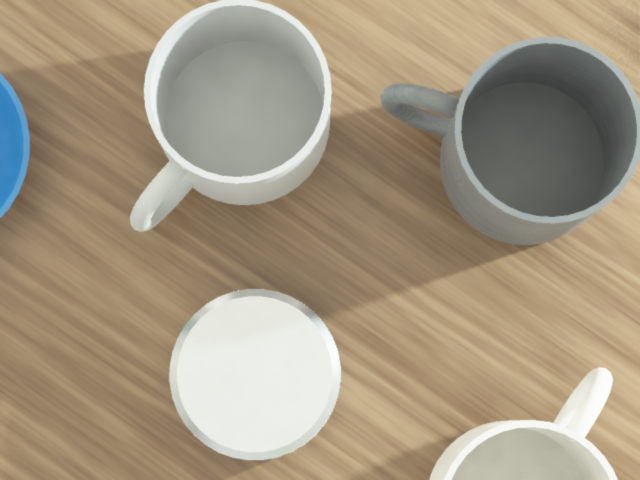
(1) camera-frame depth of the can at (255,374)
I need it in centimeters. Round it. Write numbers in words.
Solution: eighty-five centimetres
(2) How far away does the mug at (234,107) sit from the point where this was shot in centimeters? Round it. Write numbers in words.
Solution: eighty-nine centimetres
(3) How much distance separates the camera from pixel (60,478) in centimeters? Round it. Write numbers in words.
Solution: eighty-seven centimetres
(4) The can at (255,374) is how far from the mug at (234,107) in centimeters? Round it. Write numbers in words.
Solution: fourteen centimetres
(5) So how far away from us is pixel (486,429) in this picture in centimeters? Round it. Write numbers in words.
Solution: eighty-one centimetres
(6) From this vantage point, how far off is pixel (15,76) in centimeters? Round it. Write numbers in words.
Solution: ninety centimetres
